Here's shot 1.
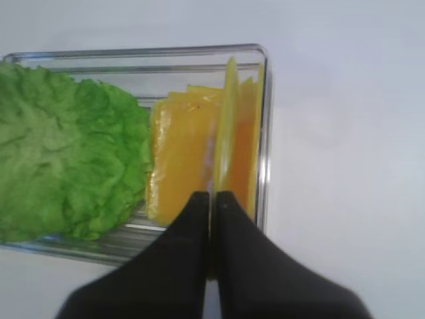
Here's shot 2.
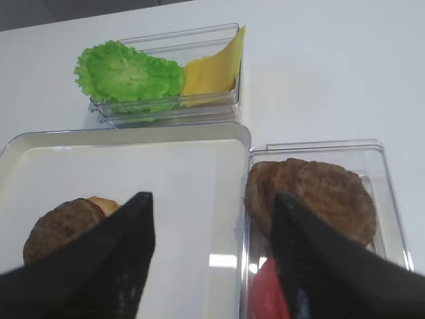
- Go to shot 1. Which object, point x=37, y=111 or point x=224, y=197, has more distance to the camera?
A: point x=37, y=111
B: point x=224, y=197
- A: point x=37, y=111
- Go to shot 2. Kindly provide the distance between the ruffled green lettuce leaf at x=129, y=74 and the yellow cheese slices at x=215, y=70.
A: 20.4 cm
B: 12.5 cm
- B: 12.5 cm
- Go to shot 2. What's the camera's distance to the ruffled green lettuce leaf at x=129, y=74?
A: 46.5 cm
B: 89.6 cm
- A: 46.5 cm
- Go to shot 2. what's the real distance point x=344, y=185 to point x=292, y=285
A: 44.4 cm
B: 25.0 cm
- B: 25.0 cm
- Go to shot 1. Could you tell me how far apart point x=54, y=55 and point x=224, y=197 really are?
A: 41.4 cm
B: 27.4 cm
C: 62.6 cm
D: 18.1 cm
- B: 27.4 cm
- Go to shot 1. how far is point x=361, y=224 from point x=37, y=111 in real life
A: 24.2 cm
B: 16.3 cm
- A: 24.2 cm
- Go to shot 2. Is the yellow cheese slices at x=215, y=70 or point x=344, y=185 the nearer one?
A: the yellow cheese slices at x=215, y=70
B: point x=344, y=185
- B: point x=344, y=185
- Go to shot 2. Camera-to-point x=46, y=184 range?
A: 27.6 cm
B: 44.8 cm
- B: 44.8 cm
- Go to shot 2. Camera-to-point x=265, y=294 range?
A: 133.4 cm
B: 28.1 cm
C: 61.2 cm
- B: 28.1 cm
